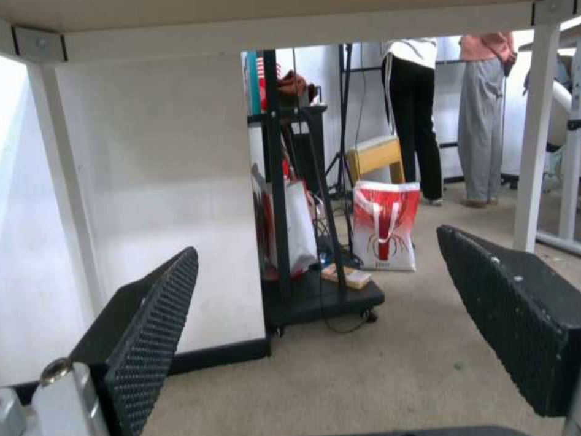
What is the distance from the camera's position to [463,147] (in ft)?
7.416

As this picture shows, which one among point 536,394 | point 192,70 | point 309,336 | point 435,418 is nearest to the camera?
point 536,394

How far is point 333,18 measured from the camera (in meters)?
0.690

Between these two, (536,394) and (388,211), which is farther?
(388,211)

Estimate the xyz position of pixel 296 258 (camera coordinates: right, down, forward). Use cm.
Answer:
(2.5, 11.6, 111.8)

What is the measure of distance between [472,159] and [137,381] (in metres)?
2.527

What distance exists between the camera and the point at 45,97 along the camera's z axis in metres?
0.649

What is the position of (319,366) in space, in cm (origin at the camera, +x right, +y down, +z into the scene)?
(8.7, 32.3, 86.3)

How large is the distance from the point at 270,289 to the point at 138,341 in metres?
1.071

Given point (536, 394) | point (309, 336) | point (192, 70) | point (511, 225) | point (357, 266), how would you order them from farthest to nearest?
point (511, 225)
point (357, 266)
point (309, 336)
point (192, 70)
point (536, 394)

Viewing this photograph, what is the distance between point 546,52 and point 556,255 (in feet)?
3.024

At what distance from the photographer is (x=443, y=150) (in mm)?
2921

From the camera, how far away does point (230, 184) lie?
2.755 feet

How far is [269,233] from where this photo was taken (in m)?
1.145

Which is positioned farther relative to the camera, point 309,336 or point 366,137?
point 366,137

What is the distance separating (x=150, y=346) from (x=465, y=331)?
107.4 centimetres

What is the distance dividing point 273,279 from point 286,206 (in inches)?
9.58

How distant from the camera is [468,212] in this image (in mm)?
2121

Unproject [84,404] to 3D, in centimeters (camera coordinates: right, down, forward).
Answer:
(-4.3, 2.9, 6.1)

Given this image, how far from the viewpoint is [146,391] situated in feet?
0.263

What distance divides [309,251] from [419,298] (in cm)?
44.7

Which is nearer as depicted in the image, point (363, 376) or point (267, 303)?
point (363, 376)

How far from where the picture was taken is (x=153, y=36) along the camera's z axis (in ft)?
2.132
